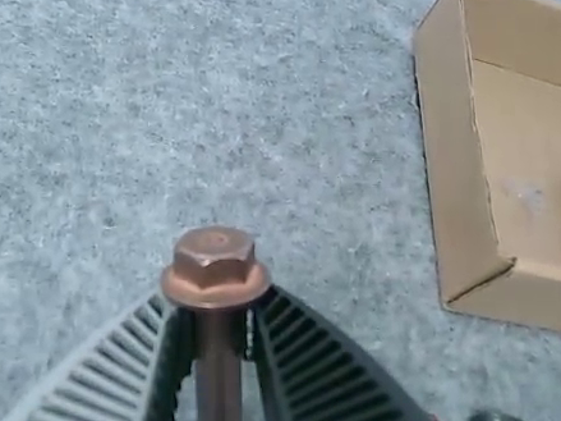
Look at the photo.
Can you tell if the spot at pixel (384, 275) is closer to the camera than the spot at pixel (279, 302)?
Nope.

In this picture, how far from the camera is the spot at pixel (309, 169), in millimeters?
213

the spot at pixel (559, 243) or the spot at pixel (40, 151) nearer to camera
spot at pixel (40, 151)

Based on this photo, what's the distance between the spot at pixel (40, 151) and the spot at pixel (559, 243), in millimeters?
205

